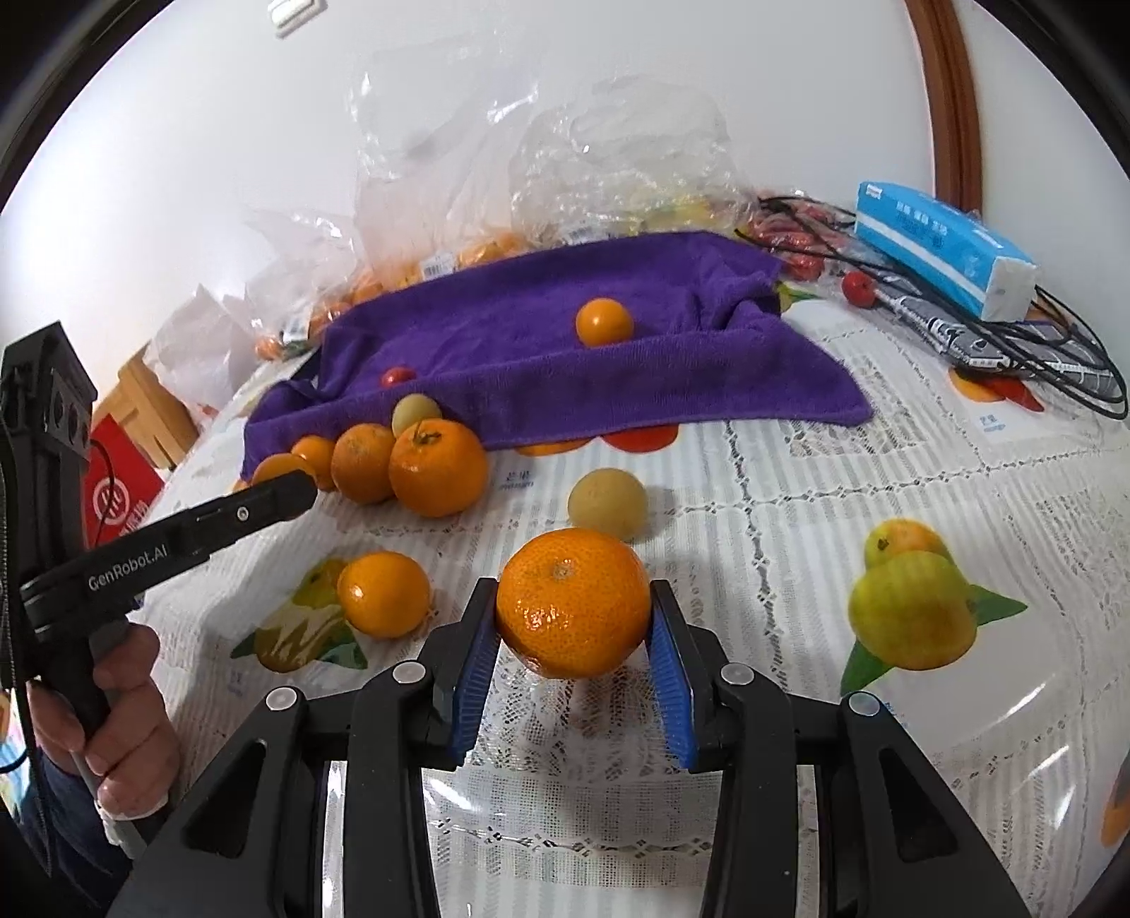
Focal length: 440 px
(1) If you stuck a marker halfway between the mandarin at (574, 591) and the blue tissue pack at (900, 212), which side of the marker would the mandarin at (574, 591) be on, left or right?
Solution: left
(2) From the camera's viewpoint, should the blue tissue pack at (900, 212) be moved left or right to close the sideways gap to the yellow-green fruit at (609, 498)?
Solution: left
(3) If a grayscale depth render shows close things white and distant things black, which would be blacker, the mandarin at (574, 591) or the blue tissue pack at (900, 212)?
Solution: the blue tissue pack
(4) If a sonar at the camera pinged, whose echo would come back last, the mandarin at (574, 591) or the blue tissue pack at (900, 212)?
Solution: the blue tissue pack
